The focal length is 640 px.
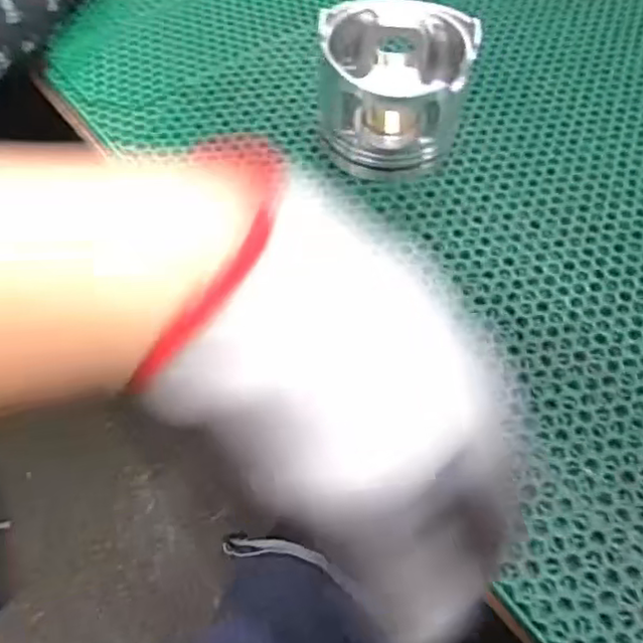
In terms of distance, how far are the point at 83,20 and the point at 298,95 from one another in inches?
9.21

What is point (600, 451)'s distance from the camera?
397 mm

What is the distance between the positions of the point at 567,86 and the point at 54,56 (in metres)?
0.465

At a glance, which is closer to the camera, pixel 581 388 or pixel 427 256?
pixel 581 388

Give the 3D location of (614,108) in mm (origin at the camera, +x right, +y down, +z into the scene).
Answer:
(251, -183, 556)

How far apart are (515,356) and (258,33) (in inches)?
15.68

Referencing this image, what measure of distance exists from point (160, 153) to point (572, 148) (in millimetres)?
339

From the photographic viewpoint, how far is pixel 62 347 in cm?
12.1

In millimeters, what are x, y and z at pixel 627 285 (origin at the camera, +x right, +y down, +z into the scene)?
(217, -26, 462)

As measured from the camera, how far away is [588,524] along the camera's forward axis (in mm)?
374

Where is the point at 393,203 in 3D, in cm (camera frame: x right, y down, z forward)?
(5.6, -9.1, 49.9)

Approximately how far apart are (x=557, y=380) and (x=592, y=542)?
101 millimetres

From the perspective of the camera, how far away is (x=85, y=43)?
0.598 m

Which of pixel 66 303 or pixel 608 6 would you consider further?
pixel 608 6

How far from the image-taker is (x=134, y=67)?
1.910ft

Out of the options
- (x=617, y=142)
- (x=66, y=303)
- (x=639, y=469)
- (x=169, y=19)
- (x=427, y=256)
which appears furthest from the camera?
(x=169, y=19)

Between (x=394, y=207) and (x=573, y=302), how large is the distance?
5.77 inches

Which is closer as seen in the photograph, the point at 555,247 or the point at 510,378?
the point at 510,378

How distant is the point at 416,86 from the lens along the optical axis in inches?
18.12

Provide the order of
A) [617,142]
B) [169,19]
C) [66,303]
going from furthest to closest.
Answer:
1. [169,19]
2. [617,142]
3. [66,303]

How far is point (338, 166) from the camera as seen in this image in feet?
1.711

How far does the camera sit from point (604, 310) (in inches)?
17.78

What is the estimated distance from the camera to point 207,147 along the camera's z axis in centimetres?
53.8
